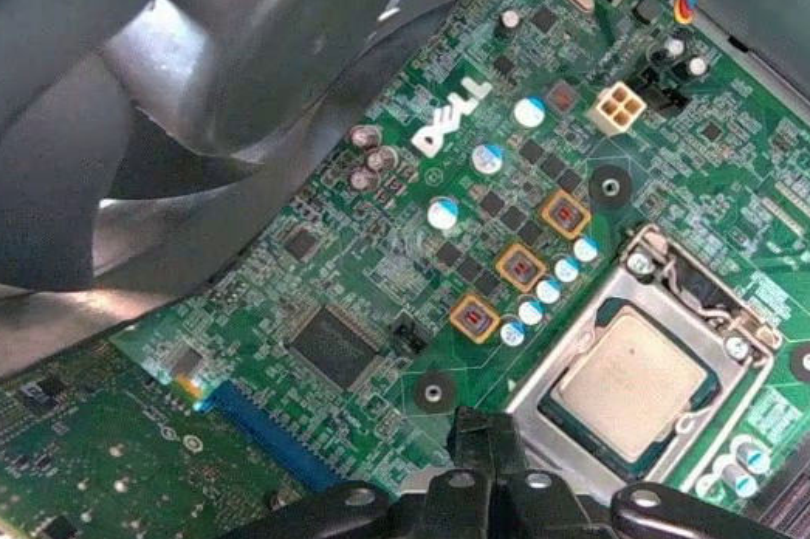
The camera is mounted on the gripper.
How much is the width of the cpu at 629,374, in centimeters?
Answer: 3.0 centimeters
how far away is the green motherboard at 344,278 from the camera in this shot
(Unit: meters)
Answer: 0.170 meters
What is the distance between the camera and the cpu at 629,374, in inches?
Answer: 6.5 inches
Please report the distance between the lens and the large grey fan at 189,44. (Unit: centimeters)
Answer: 5.6 centimeters
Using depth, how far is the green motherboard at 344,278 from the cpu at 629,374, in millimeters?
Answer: 82 millimeters
